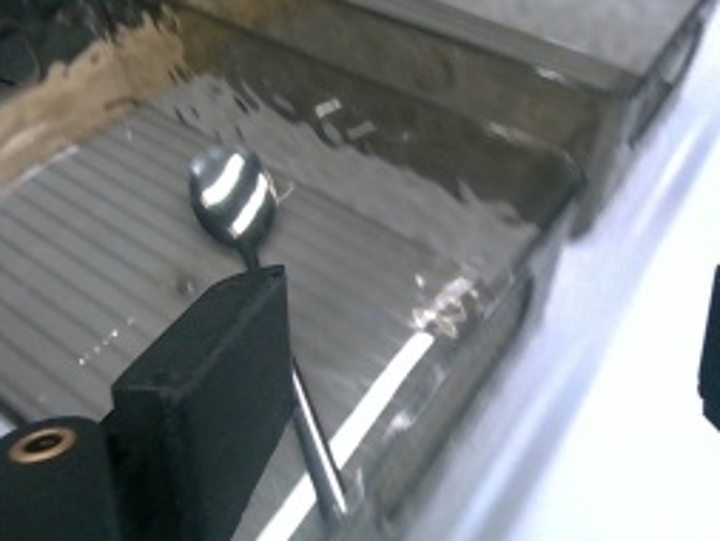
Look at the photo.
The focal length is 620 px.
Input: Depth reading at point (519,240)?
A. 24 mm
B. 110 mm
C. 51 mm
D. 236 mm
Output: D.
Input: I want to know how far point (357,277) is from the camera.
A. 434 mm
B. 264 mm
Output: B.
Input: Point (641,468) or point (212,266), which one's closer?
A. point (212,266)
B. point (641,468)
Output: B.
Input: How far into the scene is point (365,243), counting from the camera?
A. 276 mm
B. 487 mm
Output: A.
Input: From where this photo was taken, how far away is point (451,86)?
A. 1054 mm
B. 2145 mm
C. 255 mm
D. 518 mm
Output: C.
